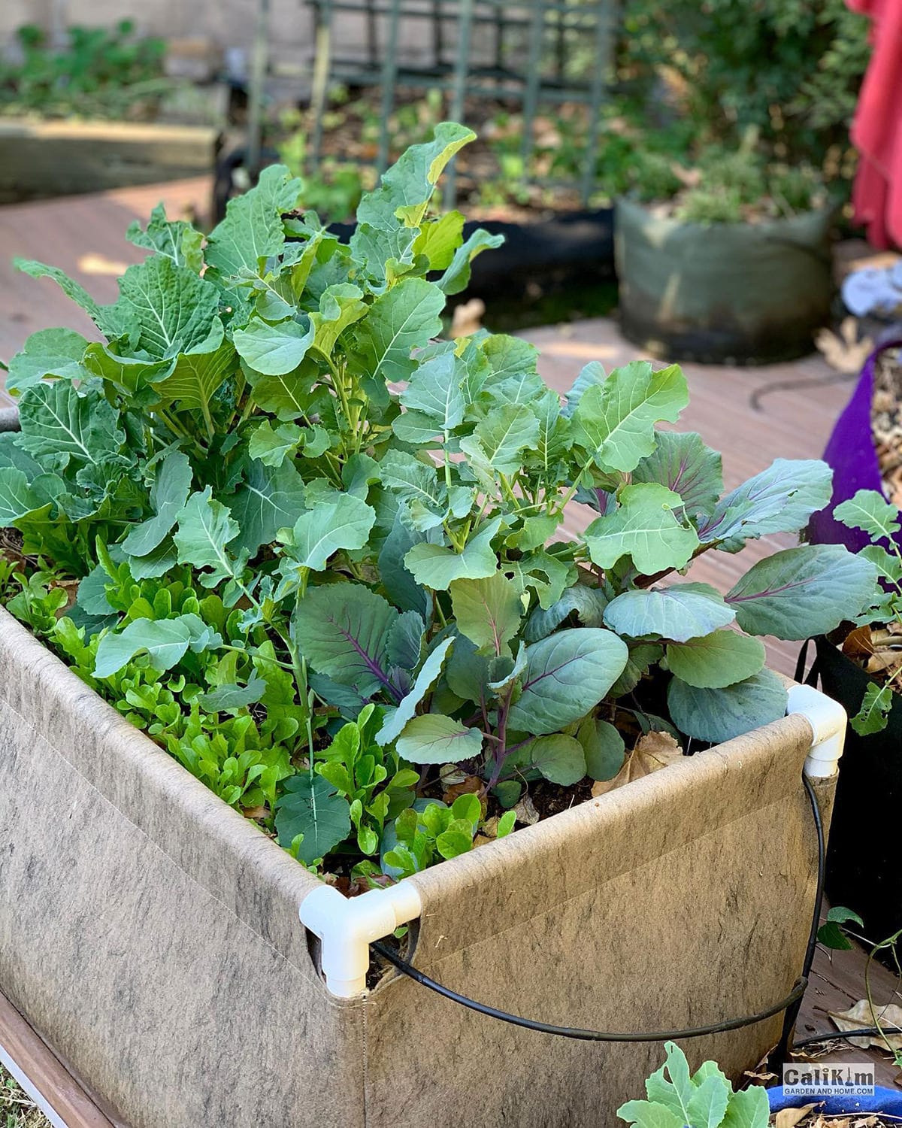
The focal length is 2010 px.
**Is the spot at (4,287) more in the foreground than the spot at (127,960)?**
no

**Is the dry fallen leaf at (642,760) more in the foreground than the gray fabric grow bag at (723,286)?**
yes

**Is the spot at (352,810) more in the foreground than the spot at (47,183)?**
yes

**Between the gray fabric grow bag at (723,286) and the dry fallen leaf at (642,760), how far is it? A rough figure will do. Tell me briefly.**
They're about 7 ft apart.

